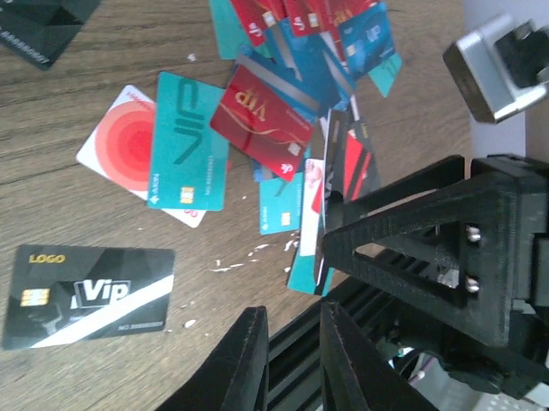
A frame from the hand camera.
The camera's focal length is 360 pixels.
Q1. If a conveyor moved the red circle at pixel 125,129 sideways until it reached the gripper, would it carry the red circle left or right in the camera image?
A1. right

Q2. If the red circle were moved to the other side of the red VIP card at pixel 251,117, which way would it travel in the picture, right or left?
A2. right

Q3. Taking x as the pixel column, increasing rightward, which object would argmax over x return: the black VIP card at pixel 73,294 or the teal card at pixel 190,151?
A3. the teal card

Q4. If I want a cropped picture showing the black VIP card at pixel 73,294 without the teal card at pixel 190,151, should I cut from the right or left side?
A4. right

